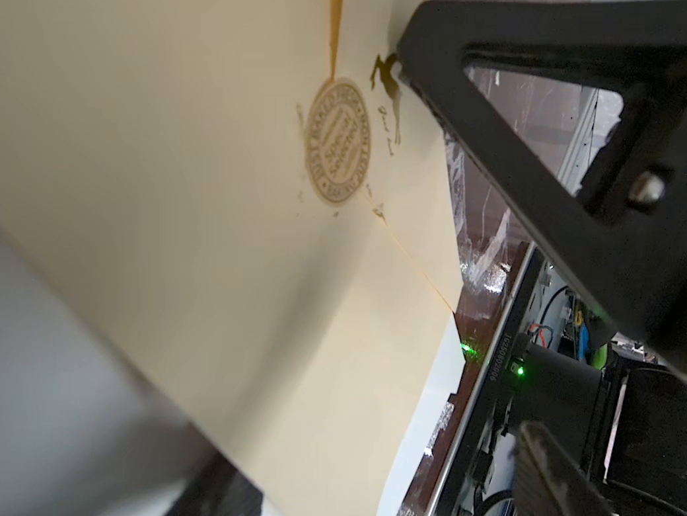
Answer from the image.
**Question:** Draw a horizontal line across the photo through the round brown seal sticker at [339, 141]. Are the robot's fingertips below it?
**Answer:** Yes.

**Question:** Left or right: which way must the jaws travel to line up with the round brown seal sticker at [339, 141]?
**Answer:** Looks like left.

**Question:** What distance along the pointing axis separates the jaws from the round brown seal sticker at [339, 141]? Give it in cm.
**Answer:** It's 3.6 centimetres.

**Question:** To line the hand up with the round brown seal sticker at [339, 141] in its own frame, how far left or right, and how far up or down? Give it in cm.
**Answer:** The gripper should go 1.1 centimetres left and 5.2 centimetres up.

